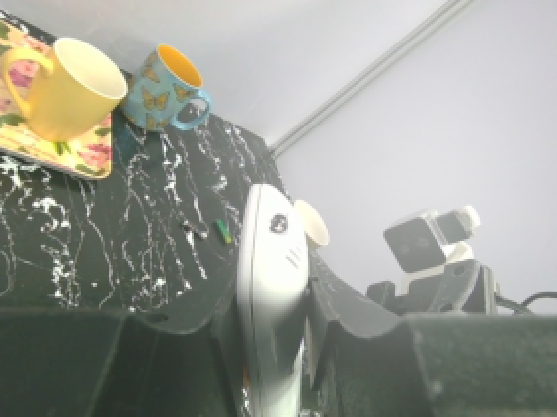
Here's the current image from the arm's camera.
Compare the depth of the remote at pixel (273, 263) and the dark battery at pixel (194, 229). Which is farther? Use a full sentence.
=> Looking at the remote at pixel (273, 263) and the dark battery at pixel (194, 229), the one further back is the dark battery.
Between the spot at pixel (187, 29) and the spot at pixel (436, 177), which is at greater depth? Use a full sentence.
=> From the camera's viewpoint, the farther of the spot at pixel (187, 29) and the spot at pixel (436, 177) is the spot at pixel (436, 177).
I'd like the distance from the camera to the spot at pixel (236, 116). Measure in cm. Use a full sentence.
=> In camera coordinates, the spot at pixel (236, 116) has a depth of 85.1 centimetres.
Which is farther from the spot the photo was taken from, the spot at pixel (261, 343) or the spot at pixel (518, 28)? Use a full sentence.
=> Out of the spot at pixel (261, 343) and the spot at pixel (518, 28), the one further from the camera is the spot at pixel (518, 28).
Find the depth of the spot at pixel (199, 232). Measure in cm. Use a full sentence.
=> The distance between the lens and the spot at pixel (199, 232) is 52.9 centimetres.
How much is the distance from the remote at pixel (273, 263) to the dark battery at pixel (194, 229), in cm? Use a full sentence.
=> The straight-line distance between the remote at pixel (273, 263) and the dark battery at pixel (194, 229) is 45.5 centimetres.
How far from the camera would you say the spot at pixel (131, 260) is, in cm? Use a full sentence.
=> From the viewpoint of this photo, the spot at pixel (131, 260) is 41.3 centimetres away.
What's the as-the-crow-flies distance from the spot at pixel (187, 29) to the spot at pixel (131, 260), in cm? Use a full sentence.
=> Measured in 3D, the distance from the spot at pixel (187, 29) to the spot at pixel (131, 260) is 42.5 centimetres.
